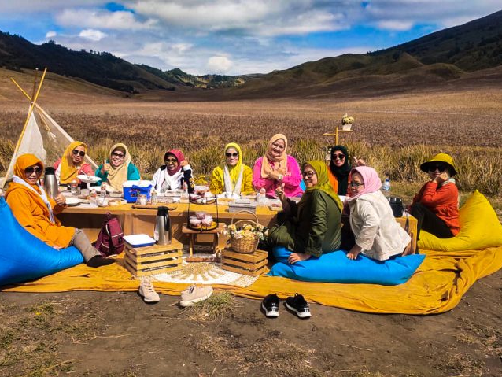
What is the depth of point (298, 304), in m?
4.461
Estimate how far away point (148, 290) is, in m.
4.789
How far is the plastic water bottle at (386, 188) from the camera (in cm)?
724.2
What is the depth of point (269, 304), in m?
4.480
